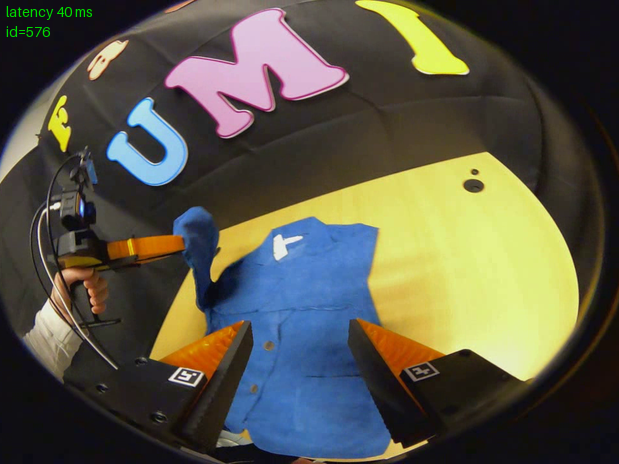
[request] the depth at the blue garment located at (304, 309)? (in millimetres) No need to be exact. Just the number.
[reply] 343
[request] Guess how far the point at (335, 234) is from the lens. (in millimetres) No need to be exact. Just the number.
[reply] 455
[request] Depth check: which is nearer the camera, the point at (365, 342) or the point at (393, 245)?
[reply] point at (365, 342)
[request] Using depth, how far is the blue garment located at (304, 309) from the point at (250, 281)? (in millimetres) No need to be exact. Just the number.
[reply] 205
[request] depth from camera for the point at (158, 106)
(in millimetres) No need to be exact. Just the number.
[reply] 342
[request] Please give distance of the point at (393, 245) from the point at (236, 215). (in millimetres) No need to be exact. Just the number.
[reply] 571
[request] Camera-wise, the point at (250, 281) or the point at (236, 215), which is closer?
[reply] point at (250, 281)
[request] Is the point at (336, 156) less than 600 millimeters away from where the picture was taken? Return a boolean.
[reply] true
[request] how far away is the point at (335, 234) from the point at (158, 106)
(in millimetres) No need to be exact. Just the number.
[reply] 615
